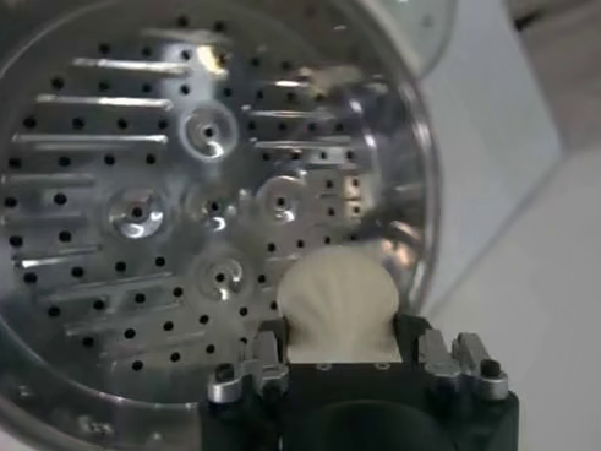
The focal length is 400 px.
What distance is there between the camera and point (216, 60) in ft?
0.956

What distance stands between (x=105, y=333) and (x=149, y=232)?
73 mm

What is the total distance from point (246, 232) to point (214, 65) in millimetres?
121

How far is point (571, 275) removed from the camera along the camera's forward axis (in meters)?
0.491

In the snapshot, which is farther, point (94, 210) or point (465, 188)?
point (465, 188)

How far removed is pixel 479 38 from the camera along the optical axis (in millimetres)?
582

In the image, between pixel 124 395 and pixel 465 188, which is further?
pixel 465 188

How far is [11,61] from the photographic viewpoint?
23.5cm

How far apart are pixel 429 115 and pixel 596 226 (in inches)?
16.02

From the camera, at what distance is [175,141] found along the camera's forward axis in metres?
0.284

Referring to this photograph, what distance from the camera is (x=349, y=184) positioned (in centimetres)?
34.0

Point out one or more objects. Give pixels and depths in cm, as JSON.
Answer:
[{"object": "perforated tray", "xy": [138, 222], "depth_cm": 27.8}, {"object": "cream-white baozi", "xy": [339, 304], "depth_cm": 22.0}]

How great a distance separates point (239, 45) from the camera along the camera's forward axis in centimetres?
29.6

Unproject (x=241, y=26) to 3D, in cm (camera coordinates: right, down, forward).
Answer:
(-4.2, -14.2, 29.3)

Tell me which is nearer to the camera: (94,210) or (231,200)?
(94,210)

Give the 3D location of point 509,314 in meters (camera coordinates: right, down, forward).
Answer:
(0.270, 0.114, 0.501)

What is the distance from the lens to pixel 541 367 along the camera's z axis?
0.425 metres

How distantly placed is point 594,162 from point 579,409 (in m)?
0.426
